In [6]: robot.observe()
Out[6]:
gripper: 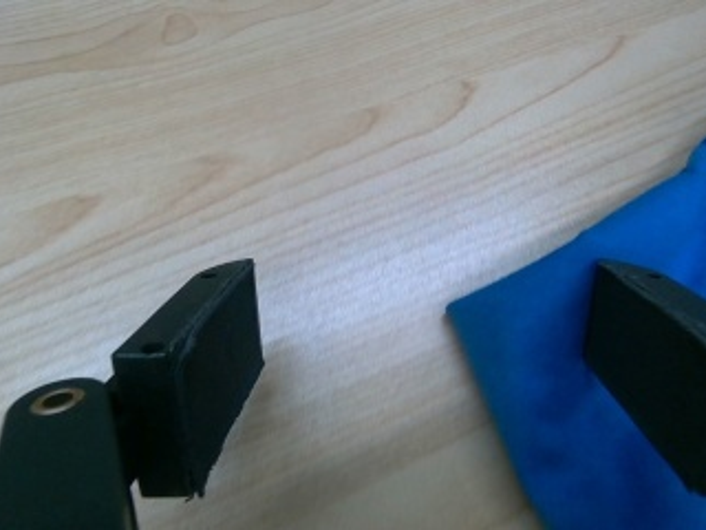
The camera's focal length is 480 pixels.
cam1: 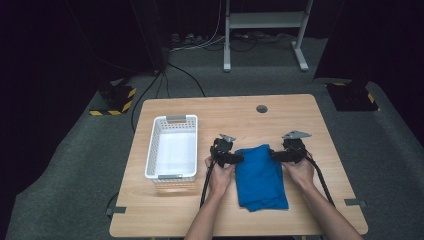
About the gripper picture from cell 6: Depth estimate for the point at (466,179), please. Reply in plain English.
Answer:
That's 137 mm.
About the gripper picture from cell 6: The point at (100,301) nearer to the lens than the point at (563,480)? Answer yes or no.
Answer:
No
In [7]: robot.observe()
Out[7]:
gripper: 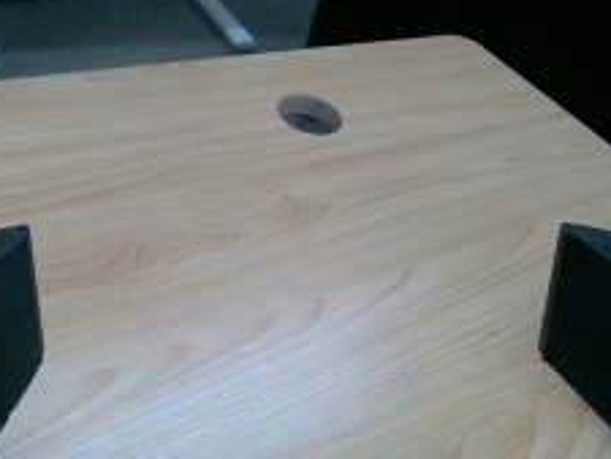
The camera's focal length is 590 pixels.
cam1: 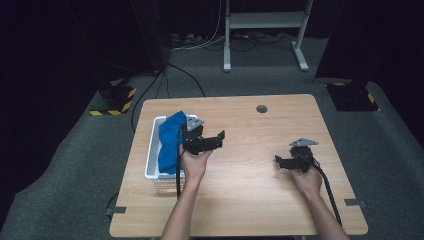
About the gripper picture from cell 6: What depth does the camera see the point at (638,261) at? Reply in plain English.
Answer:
About 99 mm.
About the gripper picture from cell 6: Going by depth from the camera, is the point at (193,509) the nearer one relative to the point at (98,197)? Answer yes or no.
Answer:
Yes
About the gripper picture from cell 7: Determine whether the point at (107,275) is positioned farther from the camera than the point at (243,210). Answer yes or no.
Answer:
No
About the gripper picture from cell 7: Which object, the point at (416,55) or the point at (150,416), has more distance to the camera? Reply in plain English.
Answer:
The point at (416,55) is more distant.
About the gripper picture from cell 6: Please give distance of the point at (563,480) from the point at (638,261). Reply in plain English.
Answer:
roughly 48 mm
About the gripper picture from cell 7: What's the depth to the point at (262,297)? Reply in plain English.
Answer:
Somewhere near 313 mm.
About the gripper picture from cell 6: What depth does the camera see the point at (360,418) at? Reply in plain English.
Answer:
107 mm.
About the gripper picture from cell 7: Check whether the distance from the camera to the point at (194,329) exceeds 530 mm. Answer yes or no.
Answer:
No
